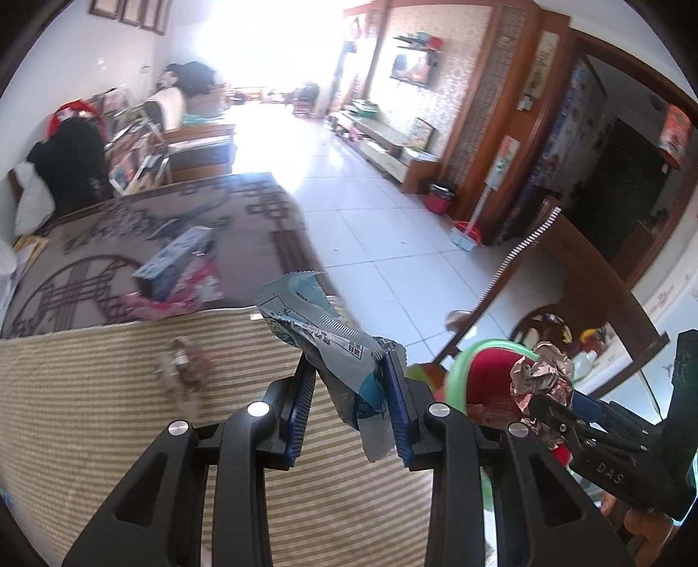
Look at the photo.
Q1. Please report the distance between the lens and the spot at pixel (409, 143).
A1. about 2483 mm

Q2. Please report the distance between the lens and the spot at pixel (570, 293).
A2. about 424 mm

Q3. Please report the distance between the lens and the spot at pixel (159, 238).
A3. about 400 mm

